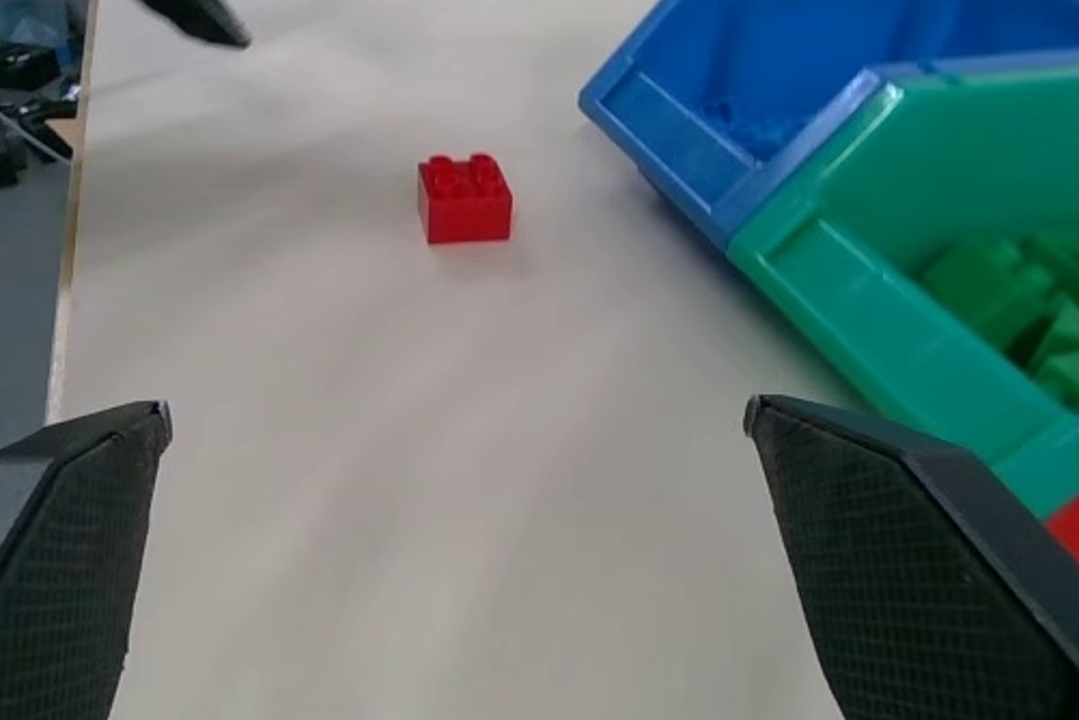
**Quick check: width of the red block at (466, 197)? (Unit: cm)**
3.3 cm.

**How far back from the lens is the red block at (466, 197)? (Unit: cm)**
31.1 cm.

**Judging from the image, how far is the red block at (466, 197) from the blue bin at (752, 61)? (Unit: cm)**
14.6 cm.

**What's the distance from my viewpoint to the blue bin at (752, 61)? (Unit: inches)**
14.0 in.

